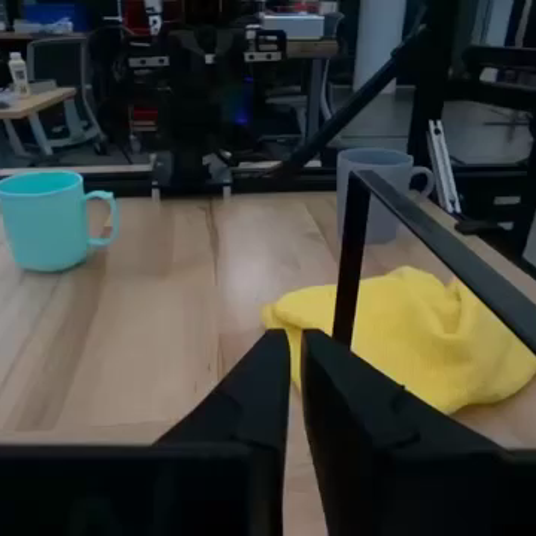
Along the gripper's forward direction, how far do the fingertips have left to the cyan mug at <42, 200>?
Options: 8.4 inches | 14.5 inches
14.5 inches
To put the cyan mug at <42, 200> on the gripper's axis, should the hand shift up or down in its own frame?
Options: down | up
down
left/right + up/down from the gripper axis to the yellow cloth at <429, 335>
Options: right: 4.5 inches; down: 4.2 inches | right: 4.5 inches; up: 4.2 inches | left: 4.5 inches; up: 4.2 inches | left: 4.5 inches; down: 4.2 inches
right: 4.5 inches; down: 4.2 inches
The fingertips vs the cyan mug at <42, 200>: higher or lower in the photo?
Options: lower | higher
lower
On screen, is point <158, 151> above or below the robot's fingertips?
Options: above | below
above
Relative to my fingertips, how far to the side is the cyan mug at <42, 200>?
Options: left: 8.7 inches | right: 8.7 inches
left: 8.7 inches
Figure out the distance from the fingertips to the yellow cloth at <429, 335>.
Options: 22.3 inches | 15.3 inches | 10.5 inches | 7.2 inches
10.5 inches
